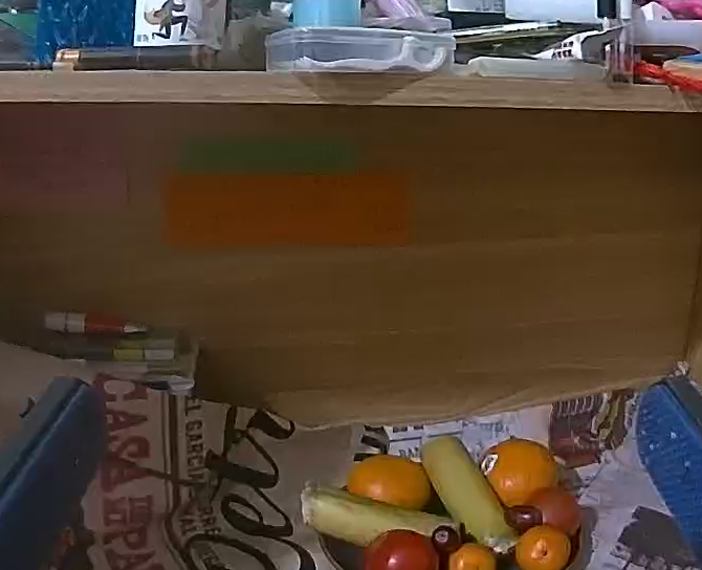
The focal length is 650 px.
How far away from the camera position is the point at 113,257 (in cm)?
51.5

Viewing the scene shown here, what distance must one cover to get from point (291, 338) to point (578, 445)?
11.89 inches

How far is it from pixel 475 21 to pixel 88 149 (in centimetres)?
31.8

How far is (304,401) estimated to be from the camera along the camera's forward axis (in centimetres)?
58.2

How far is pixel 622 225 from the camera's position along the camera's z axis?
0.584 m

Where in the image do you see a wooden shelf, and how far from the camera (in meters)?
(321,94), 0.295 meters

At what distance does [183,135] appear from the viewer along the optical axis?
0.497 meters

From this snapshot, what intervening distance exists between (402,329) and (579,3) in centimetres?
33.1

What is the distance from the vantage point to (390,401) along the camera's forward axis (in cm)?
59.6

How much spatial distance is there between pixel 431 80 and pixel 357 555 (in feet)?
1.055

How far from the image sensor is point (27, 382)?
0.398m

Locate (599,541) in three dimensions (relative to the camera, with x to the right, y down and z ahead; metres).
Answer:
(0.190, 0.206, 0.452)

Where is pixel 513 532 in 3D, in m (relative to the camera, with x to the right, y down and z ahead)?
(0.112, 0.178, 0.423)

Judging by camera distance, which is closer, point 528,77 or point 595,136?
point 528,77

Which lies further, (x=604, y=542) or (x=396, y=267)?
(x=396, y=267)

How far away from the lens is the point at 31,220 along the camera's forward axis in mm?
493

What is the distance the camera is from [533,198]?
0.560m

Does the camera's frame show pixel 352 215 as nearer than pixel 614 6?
No
